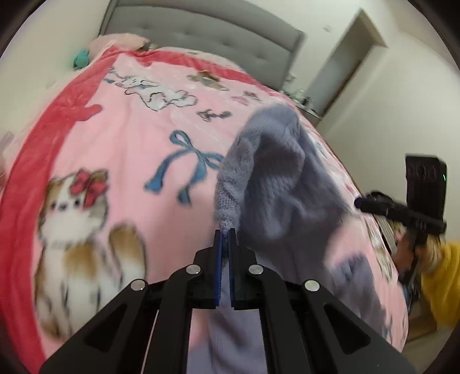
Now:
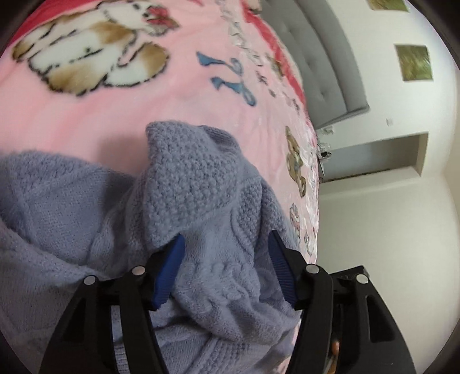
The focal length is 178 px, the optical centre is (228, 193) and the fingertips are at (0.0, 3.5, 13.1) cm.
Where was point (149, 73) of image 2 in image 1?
[141, 266]
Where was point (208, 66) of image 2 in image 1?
[163, 185]
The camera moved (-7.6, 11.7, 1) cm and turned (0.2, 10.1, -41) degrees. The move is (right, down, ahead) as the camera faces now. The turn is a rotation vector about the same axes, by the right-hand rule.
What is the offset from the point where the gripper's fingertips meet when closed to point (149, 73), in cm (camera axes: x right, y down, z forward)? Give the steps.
Match in image 1: (141, 266)
Lens distortion: too large to triangulate
Depth by eye ≈ 14.5 cm
Right of the camera ≈ -8.6 cm
Down from the camera ≈ -13.0 cm
From the fingertips = (right, down, depth) − fingertips = (-8.6, -13.0, 14.5) − (0.0, 3.5, 13.1) = (-8.6, -16.5, 1.4) cm
Between the fingers? no
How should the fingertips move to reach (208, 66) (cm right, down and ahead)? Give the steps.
Match in image 1: (163, 185)
Lens distortion: too large to triangulate
Depth by eye ≈ 23.2 cm
Right of the camera ≈ -3.3 cm
Down from the camera ≈ -20.6 cm
From the fingertips = (right, down, depth) − fingertips = (-3.3, -20.6, 23.2) − (0.0, 3.5, 13.1) = (-3.3, -24.1, 10.1) cm
Between the fingers? no
